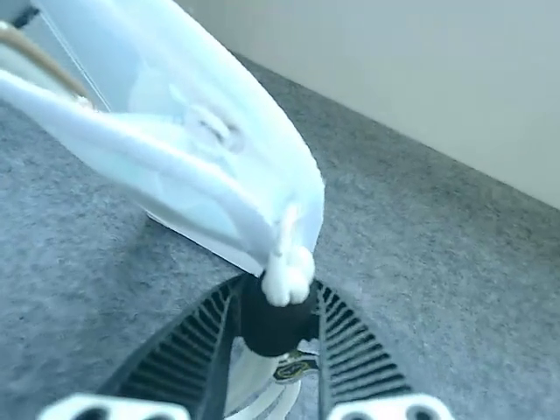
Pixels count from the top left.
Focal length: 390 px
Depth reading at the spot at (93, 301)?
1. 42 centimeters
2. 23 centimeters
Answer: 2
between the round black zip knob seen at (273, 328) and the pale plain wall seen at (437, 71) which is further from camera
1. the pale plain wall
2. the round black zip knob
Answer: 1
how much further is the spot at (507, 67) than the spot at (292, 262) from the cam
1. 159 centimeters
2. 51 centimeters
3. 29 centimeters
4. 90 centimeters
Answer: 3
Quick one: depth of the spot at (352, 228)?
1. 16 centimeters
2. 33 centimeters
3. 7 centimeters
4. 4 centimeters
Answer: 2
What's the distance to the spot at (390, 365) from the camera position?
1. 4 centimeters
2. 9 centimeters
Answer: 2
